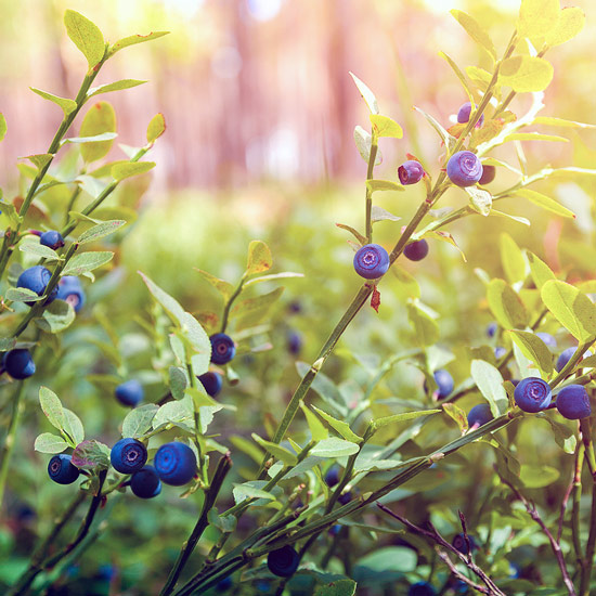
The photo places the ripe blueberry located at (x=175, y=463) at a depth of 0.172 metres.
